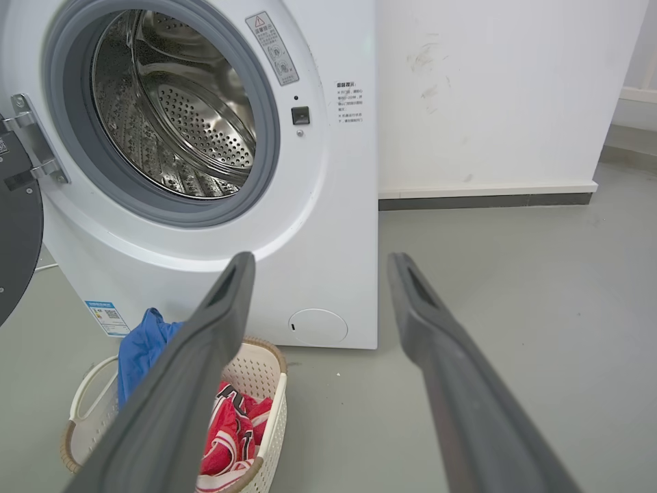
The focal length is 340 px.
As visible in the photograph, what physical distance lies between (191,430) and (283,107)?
1.403 feet

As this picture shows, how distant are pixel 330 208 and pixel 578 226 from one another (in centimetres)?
89.9

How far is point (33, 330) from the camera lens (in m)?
0.844

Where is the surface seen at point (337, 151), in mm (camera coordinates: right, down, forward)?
(10, -124, 440)

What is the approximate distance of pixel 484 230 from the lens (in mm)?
1035

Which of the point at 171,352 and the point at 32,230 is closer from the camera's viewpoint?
the point at 171,352

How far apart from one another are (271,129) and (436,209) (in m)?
0.835

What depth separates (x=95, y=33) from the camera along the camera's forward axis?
1.434 ft

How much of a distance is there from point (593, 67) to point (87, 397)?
4.435ft

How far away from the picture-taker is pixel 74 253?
607 mm

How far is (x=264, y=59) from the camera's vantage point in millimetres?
401

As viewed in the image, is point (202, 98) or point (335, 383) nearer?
point (335, 383)

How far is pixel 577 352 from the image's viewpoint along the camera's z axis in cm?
67.7

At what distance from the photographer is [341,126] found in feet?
1.376

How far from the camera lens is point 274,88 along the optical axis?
42.1 cm

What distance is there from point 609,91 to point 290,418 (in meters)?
1.162

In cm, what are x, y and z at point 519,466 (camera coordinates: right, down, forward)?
(3.1, 3.6, 5.5)

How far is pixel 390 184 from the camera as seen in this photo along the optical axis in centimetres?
110.8

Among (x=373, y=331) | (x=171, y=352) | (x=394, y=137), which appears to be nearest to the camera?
(x=171, y=352)

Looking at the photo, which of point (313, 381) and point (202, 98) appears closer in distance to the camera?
point (313, 381)

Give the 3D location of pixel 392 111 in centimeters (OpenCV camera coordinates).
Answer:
(18.3, -39.0, 97.8)

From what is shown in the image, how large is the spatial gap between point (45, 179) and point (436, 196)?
1008 millimetres

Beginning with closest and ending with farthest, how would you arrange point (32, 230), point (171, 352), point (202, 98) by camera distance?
point (171, 352)
point (32, 230)
point (202, 98)
